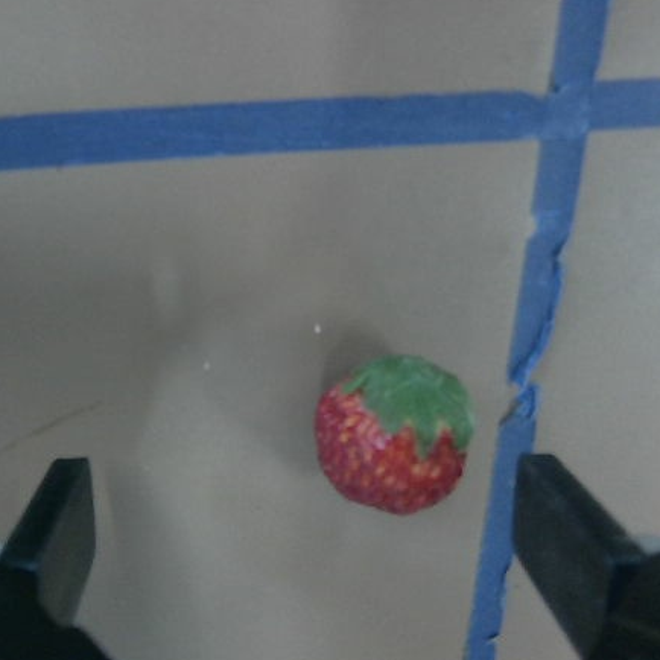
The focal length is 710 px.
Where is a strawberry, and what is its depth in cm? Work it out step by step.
Pixel: (396, 423)
Opposite edges: (372, 505), (411, 355)
Apparent size = √((411 − 372)² + (505 − 355)²) = 155 px
True size ≈ 3.4 cm
Depth = focal length × true size ÷ apparent size = 710 × 3.4 ÷ 155 = 15.6 cm
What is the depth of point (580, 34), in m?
0.136
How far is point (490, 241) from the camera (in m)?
0.151
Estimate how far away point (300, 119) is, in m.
0.136
